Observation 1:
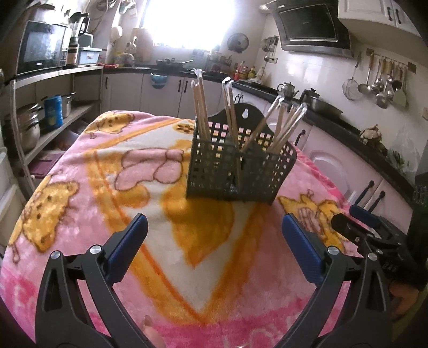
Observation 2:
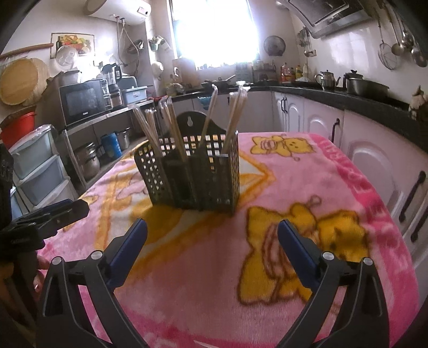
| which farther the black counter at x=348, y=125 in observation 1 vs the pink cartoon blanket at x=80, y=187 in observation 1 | the black counter |
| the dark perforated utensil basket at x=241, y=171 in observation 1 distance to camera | 265 millimetres |
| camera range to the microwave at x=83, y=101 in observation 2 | 735 millimetres |
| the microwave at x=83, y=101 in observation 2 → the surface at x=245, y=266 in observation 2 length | 1200 millimetres |
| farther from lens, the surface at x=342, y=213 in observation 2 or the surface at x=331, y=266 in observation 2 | the surface at x=342, y=213 in observation 2 |
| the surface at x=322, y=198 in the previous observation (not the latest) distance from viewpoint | 368 millimetres |
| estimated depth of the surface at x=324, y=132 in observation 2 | 564 millimetres |
